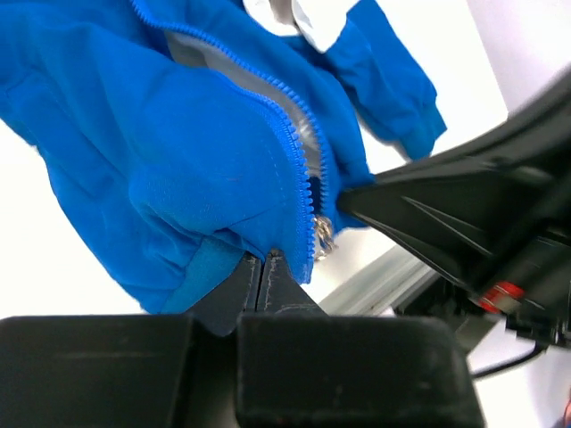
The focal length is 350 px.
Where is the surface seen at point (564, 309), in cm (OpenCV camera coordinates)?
(12.7, 4.1, 15.5)

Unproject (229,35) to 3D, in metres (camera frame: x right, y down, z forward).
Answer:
(-0.034, -0.125, 0.239)

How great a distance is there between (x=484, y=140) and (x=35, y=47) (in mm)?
256

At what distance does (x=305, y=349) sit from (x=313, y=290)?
31.6cm

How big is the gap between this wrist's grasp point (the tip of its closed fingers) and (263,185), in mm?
30

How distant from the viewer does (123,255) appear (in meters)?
0.238

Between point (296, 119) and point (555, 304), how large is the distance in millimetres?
145

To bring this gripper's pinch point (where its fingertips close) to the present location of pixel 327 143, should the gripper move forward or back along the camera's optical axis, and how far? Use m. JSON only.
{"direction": "forward", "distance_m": 0.026}

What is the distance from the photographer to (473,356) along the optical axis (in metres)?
0.436

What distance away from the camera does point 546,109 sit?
0.145m

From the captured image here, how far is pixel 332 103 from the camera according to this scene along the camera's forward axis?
0.679ft

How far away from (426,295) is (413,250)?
242mm

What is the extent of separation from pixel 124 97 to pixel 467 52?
1.549ft

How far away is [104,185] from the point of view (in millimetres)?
242

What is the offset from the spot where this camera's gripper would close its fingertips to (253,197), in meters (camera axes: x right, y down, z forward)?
(-0.005, -0.025, 0.002)

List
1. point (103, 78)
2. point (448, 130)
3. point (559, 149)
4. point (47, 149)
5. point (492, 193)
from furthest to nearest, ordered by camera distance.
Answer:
point (448, 130)
point (47, 149)
point (103, 78)
point (492, 193)
point (559, 149)

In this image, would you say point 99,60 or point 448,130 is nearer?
point 99,60

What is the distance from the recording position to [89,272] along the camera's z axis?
259 millimetres

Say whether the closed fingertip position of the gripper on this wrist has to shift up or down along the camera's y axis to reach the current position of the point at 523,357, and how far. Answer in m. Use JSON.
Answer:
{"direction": "down", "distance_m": 0.125}

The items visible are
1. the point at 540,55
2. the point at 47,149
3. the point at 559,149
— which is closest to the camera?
the point at 559,149

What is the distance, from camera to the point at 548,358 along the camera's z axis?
50.3 centimetres

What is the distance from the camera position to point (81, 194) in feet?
0.794

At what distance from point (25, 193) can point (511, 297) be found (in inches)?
11.95

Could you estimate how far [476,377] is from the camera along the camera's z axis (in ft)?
1.146

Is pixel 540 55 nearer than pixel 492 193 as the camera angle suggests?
No

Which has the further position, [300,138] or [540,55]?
[540,55]

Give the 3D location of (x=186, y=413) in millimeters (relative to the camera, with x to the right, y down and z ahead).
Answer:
(-11, 24, 43)
